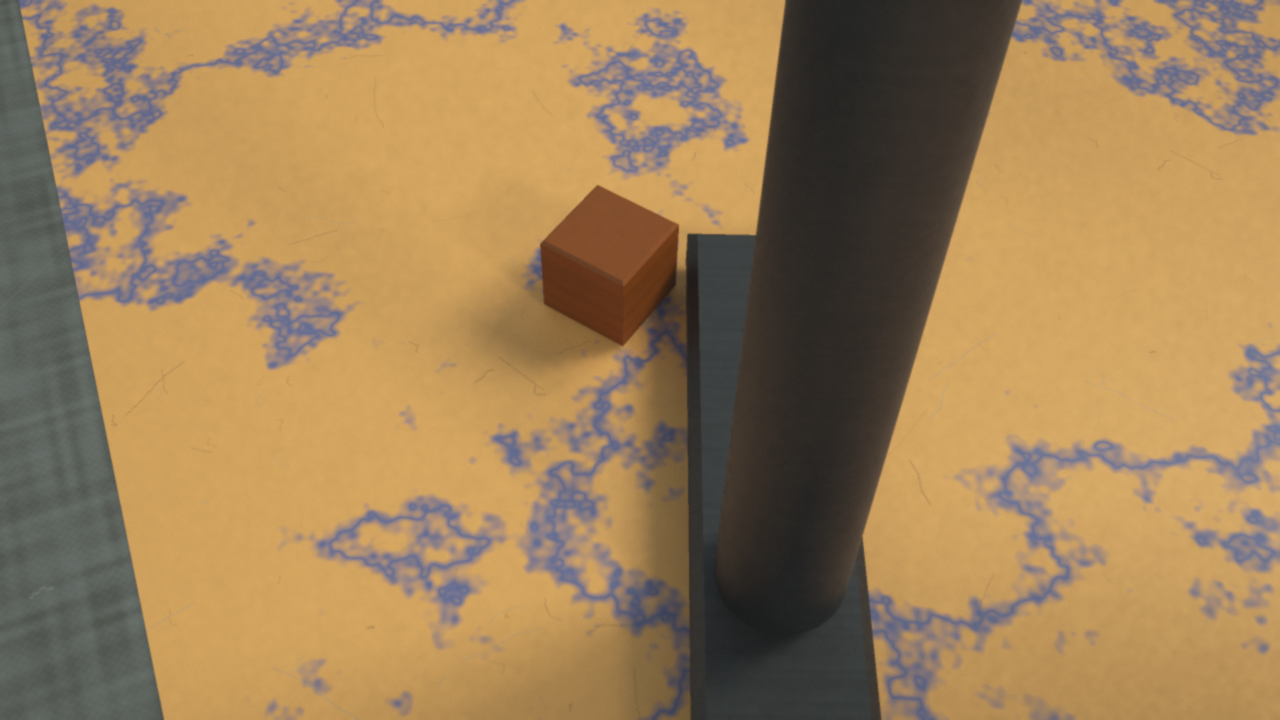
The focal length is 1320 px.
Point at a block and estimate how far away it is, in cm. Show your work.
Pixel: (609, 264)
Opposite edges: (577, 321), (639, 205)
Size in the image = √((639 − 577)² + (321 − 205)²) = 132 px
Physical size ≈ 2.7 cm
Distance from the camera = focal length × physical size ÷ size in the image = 1320 × 2.7 ÷ 132 = 27.0 cm
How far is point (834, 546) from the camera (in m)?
0.20
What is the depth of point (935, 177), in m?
0.14
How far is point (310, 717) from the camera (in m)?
0.22
